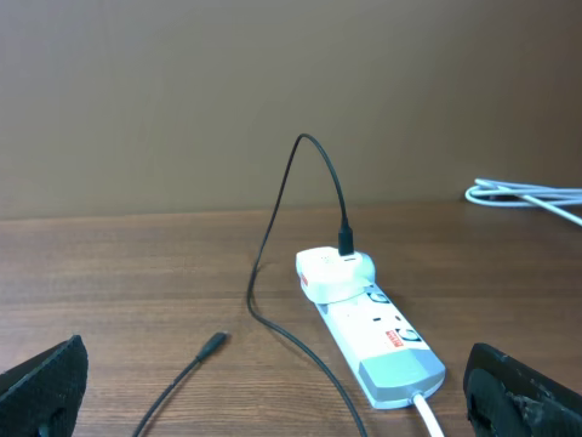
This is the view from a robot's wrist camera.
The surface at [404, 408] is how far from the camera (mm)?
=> Around 295 mm
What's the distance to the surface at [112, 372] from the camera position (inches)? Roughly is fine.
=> Around 13 in
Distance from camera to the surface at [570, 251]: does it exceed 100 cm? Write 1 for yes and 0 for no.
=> 0
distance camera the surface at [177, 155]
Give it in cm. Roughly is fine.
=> Around 59 cm
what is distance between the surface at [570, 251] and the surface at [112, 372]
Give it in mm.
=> Around 530 mm
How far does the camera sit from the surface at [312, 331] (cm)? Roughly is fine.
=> Around 37 cm
